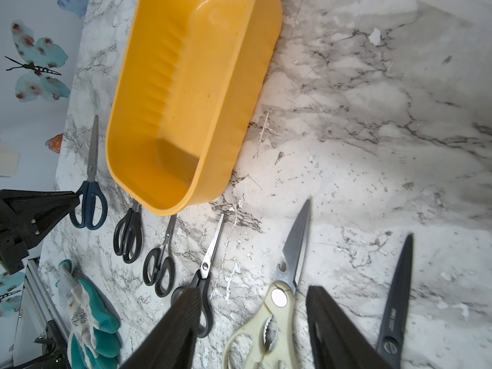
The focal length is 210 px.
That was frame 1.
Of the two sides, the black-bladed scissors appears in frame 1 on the left.
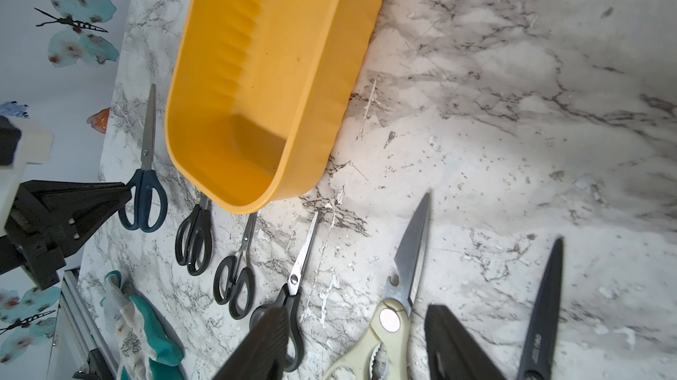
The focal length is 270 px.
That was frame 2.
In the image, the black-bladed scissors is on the left.
